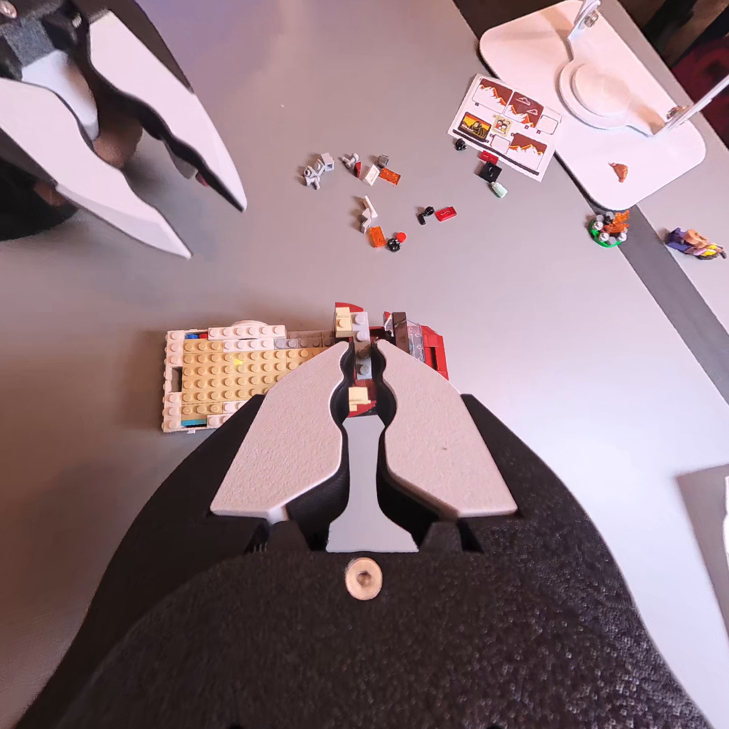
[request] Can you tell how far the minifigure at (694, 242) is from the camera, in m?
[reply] 0.274
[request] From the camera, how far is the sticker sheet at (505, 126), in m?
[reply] 0.291
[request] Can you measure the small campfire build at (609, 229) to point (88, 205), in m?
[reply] 0.376
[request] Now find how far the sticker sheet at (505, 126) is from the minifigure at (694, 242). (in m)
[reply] 0.201
